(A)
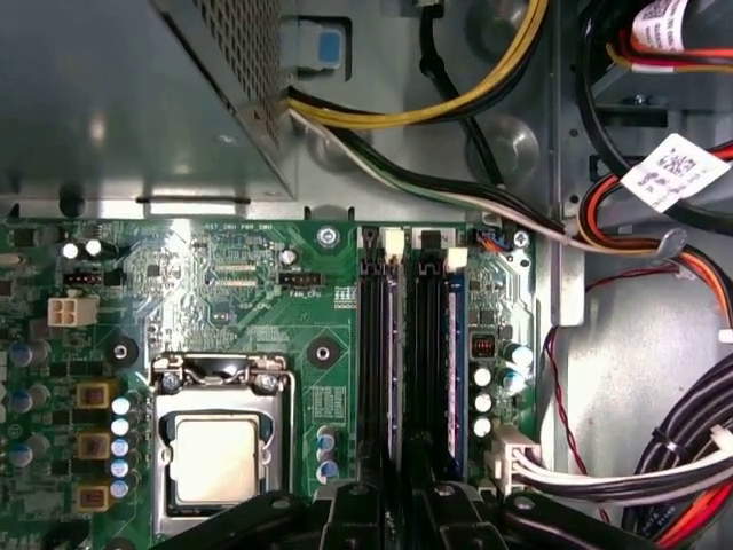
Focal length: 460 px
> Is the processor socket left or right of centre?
Left
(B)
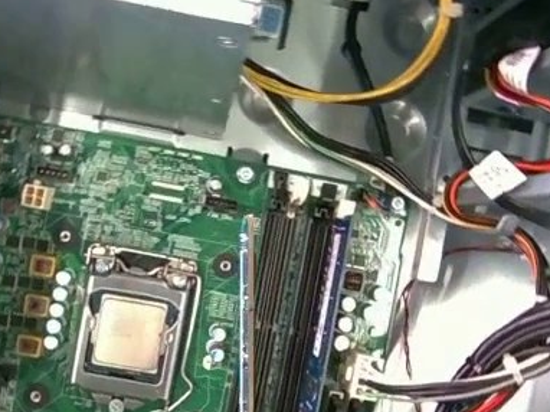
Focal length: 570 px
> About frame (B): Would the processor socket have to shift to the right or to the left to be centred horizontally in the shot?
Right
